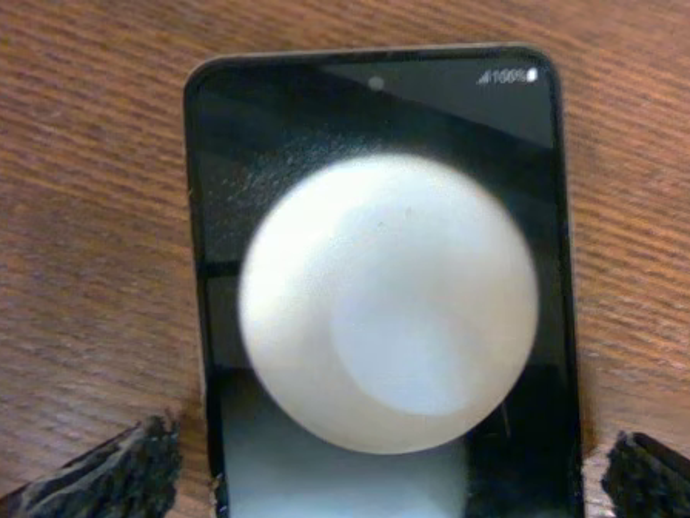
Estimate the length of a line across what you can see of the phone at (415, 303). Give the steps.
Actual size ≈ 7.3 cm
Edge pixels: (201, 316), (572, 295)
Size in pixels = √((572 - 201)² + (316 - 295)²) = 372 px
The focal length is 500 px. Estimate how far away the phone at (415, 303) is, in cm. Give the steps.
Depth = focal length × actual size / size in pixels = 500 × 7.3 / 372 = 9.8 cm
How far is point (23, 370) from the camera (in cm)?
10.0
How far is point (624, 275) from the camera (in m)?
0.108
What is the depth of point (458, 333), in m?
0.097
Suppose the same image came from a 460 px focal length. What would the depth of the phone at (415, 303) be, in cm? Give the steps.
Depth = focal length × actual size / size in pixels = 460 × 7.3 / 372 = 9.0 cm
